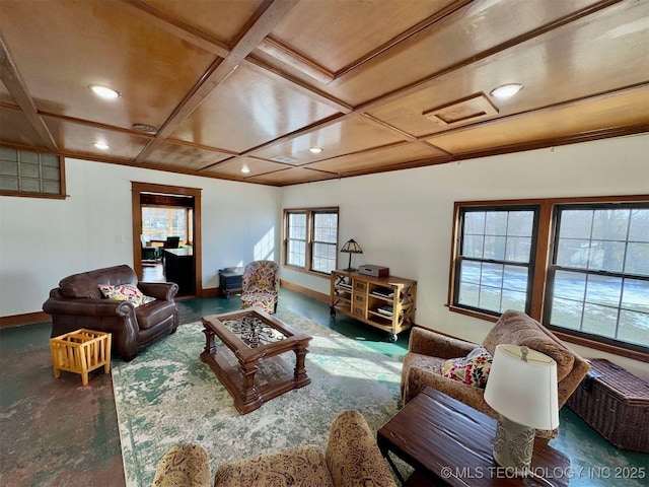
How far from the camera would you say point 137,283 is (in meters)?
3.82

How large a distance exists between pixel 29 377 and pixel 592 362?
5287mm

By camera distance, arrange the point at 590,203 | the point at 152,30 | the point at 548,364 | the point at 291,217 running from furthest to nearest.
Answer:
1. the point at 291,217
2. the point at 590,203
3. the point at 152,30
4. the point at 548,364

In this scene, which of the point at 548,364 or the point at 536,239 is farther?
the point at 536,239

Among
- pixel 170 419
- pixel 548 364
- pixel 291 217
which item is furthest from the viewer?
pixel 291 217

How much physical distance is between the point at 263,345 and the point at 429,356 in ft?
4.99

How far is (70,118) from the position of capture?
2529mm

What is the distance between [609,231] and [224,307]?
17.0 ft

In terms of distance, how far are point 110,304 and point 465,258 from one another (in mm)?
4175

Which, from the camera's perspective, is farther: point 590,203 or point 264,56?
point 590,203

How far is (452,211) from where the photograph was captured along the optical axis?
11.7 ft

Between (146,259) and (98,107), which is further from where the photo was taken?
(146,259)

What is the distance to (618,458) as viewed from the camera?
1884 mm

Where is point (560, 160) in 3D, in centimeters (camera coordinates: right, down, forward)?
(239, -84, 272)

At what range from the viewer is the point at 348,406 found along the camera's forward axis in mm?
2324

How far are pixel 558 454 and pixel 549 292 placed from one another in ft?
6.80

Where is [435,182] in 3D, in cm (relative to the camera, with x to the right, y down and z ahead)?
(154, -85, 372)

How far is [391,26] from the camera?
1.25 metres

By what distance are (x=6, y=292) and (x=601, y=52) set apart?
6488 millimetres

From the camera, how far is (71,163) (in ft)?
13.3

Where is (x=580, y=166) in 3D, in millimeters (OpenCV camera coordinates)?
(2486, -743, 2604)

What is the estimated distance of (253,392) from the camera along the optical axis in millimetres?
2297

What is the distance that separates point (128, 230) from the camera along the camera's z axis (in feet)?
15.0
